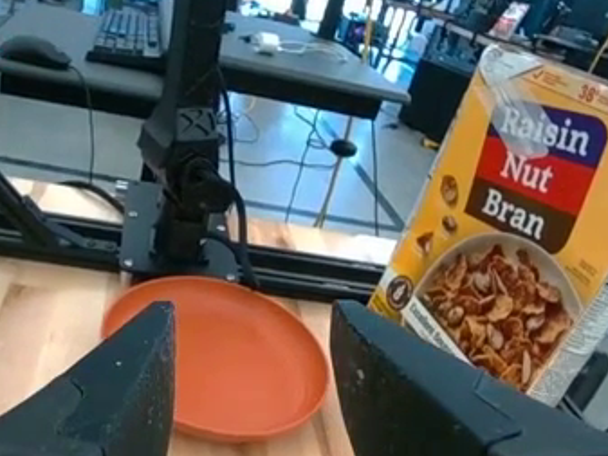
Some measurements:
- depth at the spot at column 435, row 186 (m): 0.592
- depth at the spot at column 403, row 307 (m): 0.603
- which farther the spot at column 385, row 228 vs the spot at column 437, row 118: spot at column 437, row 118
